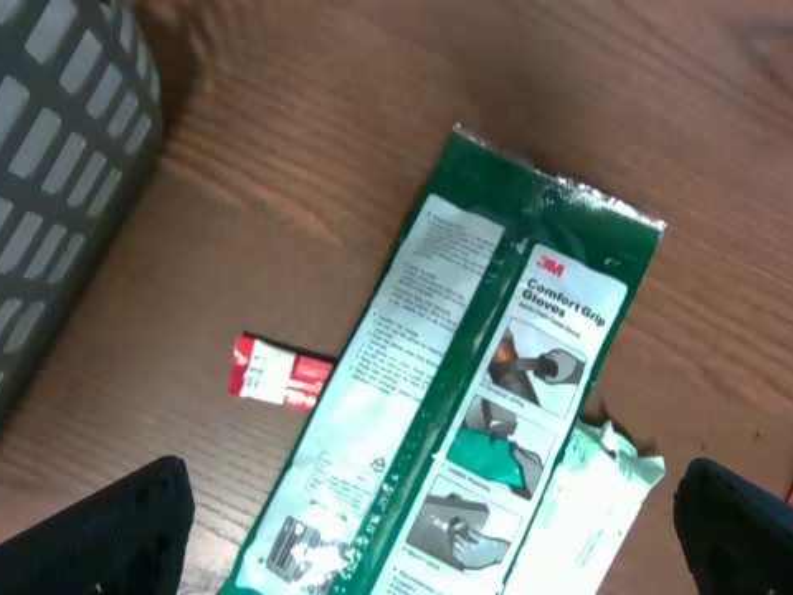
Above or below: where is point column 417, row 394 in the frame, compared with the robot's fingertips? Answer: Above.
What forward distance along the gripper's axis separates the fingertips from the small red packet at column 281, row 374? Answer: About 18.8 cm.
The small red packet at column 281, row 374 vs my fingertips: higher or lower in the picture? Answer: Higher.
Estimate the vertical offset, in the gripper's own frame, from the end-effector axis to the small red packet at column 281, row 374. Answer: Down by 10.3 cm.
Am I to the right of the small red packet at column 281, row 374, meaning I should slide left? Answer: Yep.
